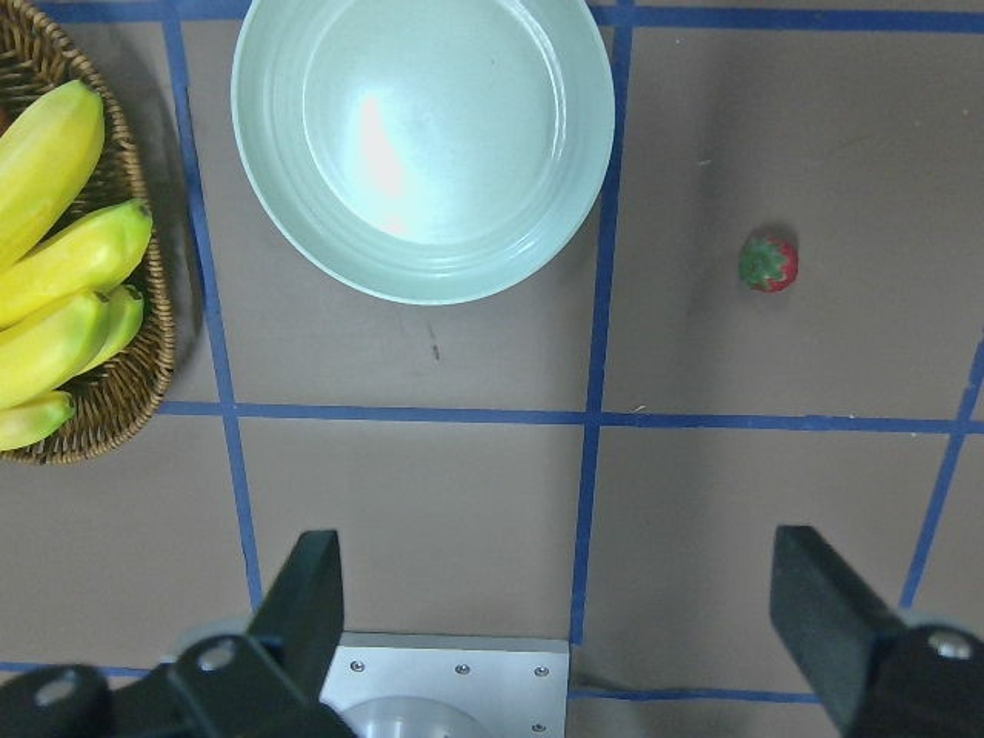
- Please state the horizontal and vertical adjustment that aligns the gripper's axis with the strawberry seen at (771, 260).
- right: 129 mm, then up: 47 mm
- Tell me the distance from the viewpoint to the strawberry seen at (771, 260).
- 394 mm
